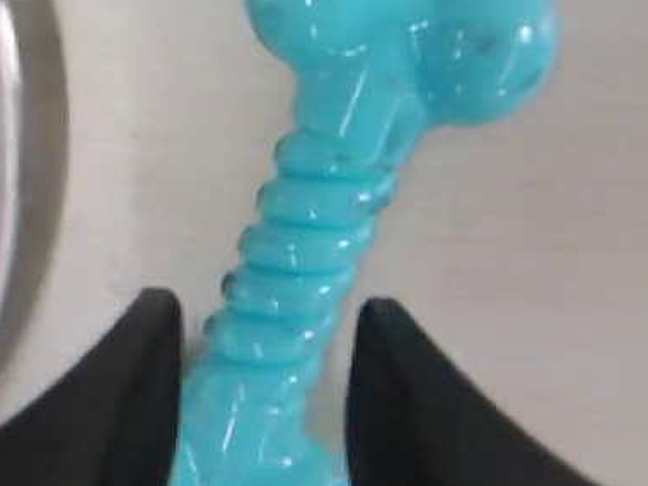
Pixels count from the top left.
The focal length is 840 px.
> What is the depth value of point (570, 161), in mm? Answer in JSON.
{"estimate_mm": 189}
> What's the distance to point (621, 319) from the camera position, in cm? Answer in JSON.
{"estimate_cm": 20}
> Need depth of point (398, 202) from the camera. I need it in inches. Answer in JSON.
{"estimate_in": 8}
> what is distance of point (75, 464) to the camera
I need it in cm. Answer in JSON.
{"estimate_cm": 7}
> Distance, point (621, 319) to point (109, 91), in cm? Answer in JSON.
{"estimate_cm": 13}
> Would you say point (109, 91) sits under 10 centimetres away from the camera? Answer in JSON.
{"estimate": false}
